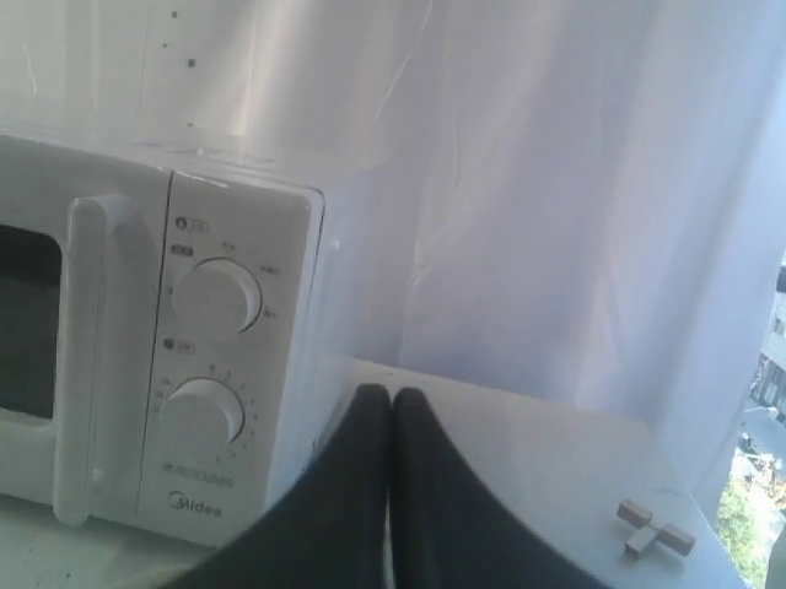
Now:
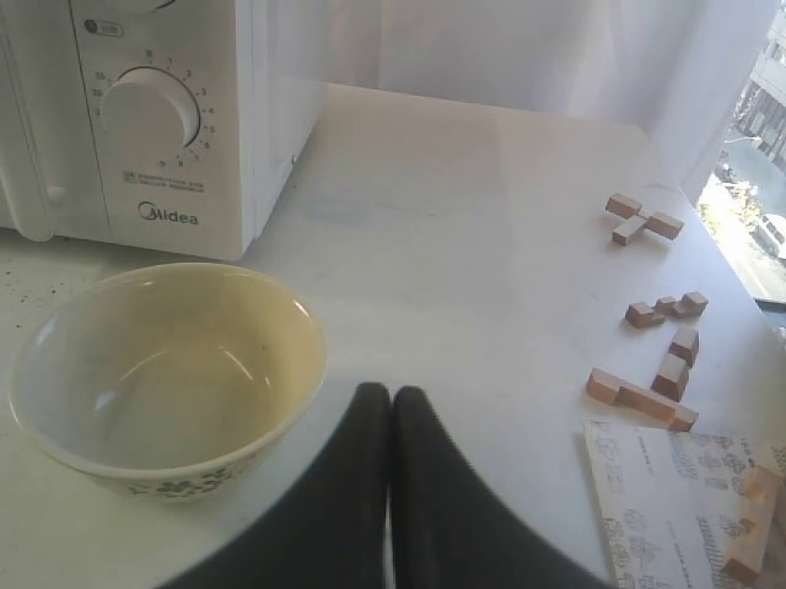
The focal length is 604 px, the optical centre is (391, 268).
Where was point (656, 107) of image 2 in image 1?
[660, 402]
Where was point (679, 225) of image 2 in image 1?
[691, 540]
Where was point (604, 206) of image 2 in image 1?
[616, 512]
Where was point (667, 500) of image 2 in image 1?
out of view
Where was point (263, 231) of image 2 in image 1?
hidden
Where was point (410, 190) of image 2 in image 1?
hidden
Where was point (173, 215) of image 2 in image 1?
[199, 506]
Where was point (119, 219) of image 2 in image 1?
[148, 505]
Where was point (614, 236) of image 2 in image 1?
[627, 548]
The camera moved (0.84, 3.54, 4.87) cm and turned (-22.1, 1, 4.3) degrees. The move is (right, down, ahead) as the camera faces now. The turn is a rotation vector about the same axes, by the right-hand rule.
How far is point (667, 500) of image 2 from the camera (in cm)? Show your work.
Same point in image 1: out of view, so can't triangulate
Depth by eye ≈ 29.2 cm
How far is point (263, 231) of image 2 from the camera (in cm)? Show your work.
Same point in image 1: hidden, so can't triangulate
Depth by eye ≈ 44.9 cm
